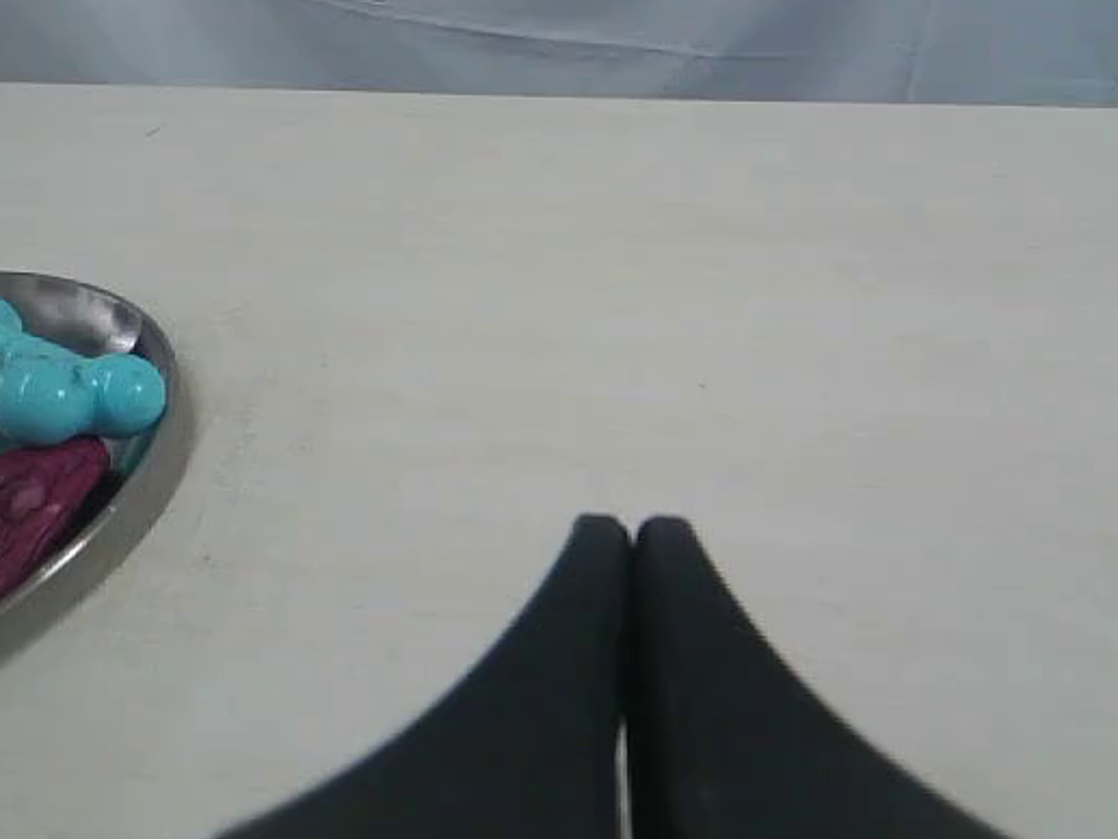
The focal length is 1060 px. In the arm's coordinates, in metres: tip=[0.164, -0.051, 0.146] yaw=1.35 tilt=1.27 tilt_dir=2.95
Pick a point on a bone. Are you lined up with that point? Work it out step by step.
Bone: at (37, 375)
Where the gripper would land if lowered straight down: below the image
Gap right in the image ≈ -0.210 m
Gap up in the image ≈ 0.215 m
Image right, in the arm's axes = (cos(yaw), sin(yaw)) = (cos(1.35), sin(1.35)) = (0.219, 0.976)
Image up, in the arm's axes = (-sin(yaw), cos(yaw)) = (-0.976, 0.219)
Move = gap right × image right + gap up × image up = -0.210 × (0.219, 0.976) + 0.215 × (-0.976, 0.219) = (-0.256, -0.158) m
Target = tip + move = (0.164, -0.051) + (-0.256, -0.158) = (-0.092, -0.209) m
Length of the move = √((-0.256)² + (-0.158)²) = 0.301 m
Lined up (within 0.02 m)? 0.301 ≥ 0.02, so no
